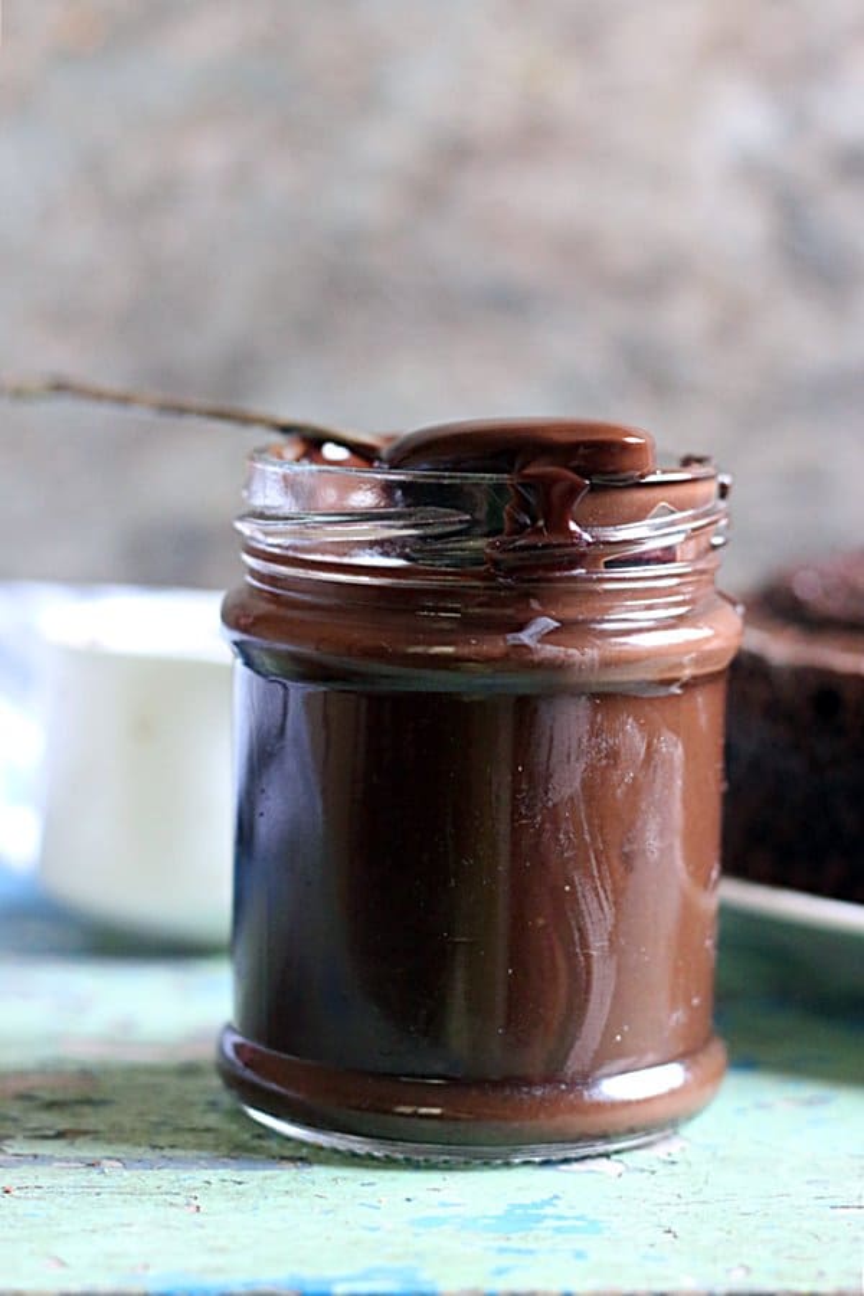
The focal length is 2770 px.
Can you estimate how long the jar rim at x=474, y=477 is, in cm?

6.8 cm

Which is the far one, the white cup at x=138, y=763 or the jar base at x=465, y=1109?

The white cup

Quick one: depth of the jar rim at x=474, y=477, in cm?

38.5 cm

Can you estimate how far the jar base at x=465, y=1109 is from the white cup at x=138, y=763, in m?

0.132 m

